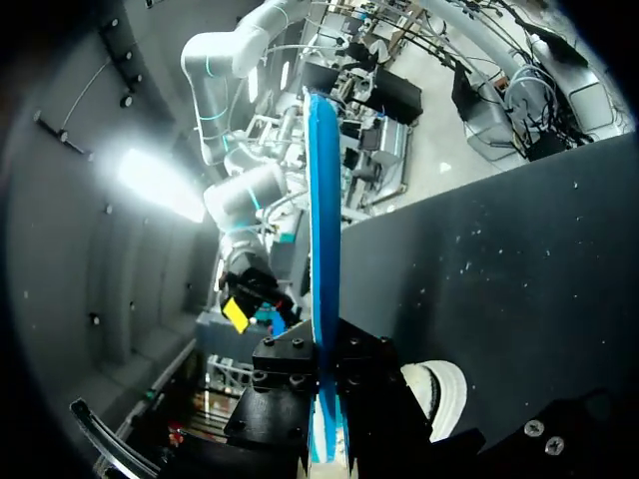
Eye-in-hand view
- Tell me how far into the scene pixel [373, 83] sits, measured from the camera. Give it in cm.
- It's 148.8cm away.
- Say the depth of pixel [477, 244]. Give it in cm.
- About 18.1cm.
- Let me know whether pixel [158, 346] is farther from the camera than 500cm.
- No
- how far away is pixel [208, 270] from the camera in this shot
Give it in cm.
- That's 433.2cm.
